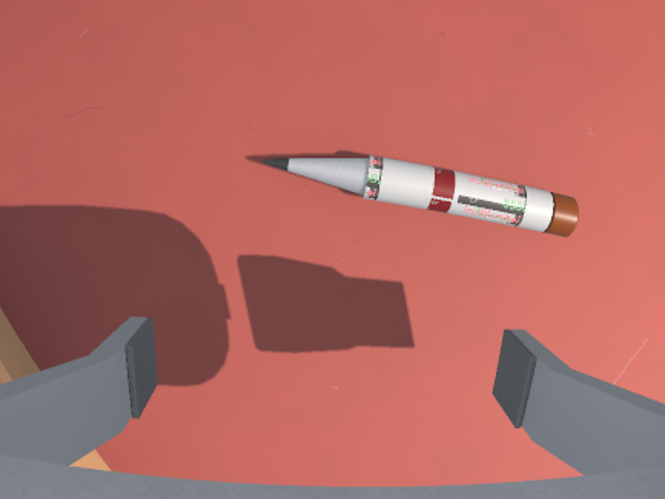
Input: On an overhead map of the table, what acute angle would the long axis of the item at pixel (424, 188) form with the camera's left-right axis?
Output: 9 degrees
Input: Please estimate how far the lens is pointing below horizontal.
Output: 83 degrees
